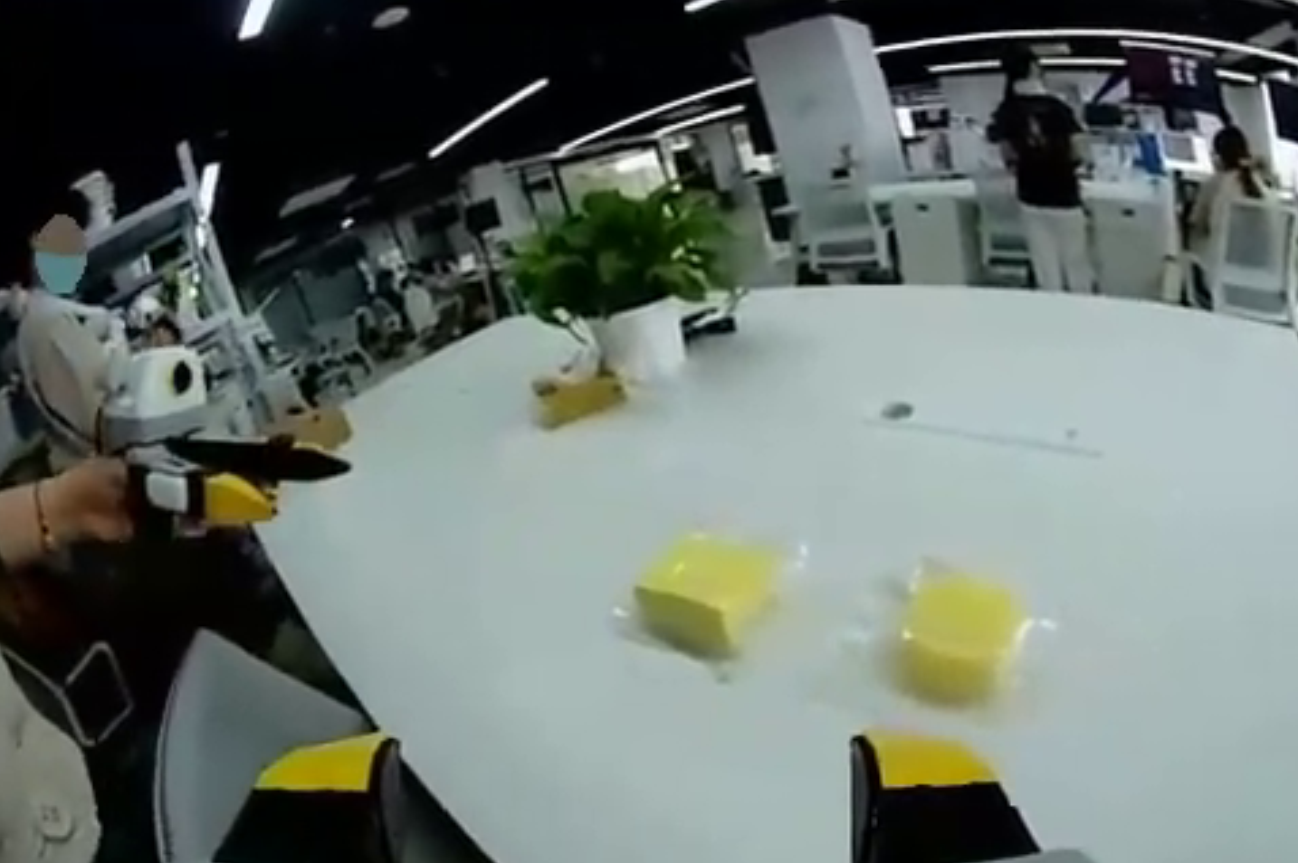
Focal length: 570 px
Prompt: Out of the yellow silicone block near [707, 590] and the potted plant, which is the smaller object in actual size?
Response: the yellow silicone block

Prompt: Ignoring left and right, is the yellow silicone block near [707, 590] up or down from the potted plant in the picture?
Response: down

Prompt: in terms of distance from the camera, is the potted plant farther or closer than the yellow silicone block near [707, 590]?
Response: farther

